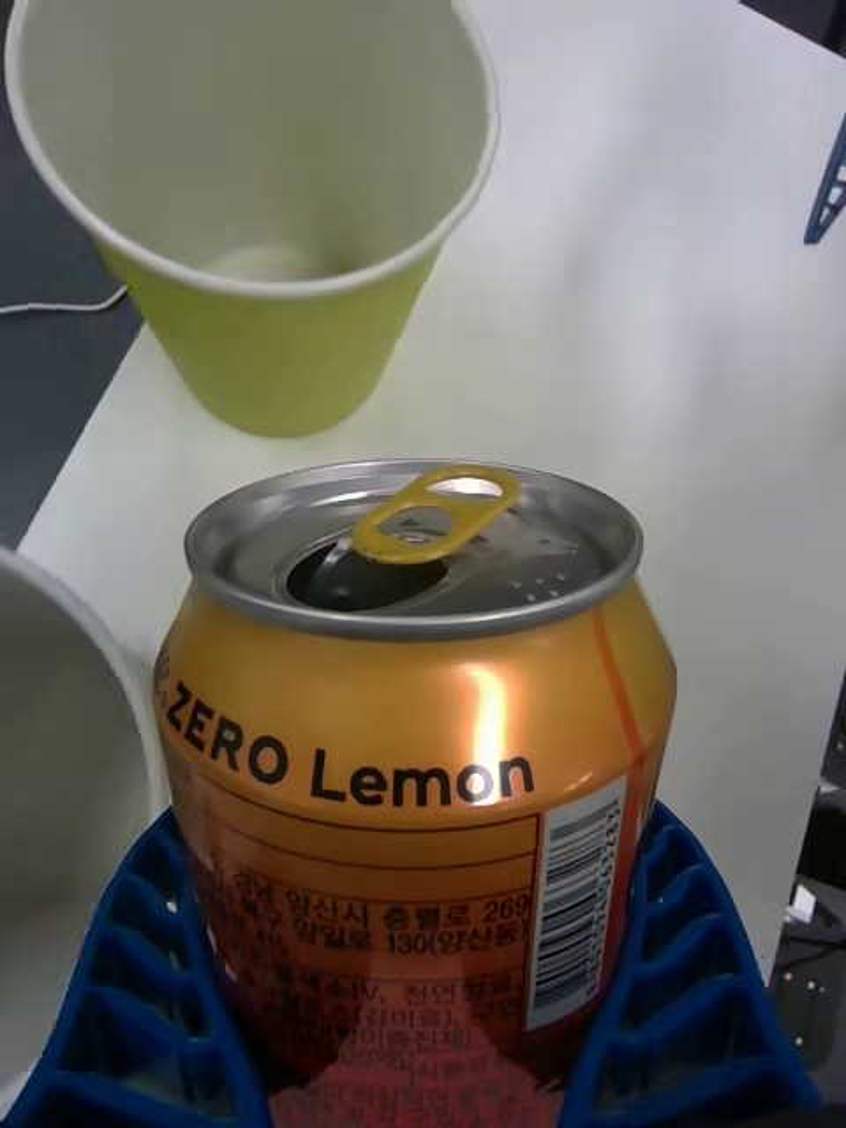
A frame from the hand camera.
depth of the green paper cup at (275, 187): 46.8 cm.
